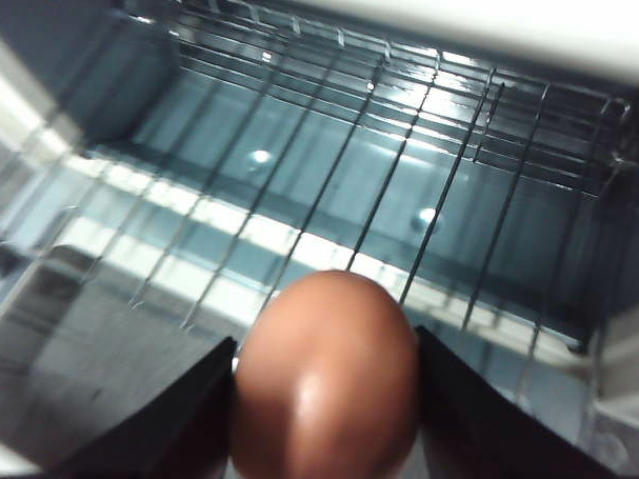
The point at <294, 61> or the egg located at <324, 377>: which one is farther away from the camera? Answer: the point at <294, 61>
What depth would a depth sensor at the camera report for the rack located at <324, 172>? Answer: 26.5 cm
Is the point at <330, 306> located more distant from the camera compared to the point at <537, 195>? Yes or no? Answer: no
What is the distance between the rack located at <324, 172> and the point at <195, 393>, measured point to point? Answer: 18.9 cm
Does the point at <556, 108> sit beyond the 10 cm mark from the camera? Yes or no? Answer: yes
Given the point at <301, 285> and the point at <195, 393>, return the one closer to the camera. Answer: the point at <195, 393>
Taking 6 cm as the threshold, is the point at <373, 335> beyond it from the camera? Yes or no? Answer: yes
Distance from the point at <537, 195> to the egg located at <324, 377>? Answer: 19.3 cm
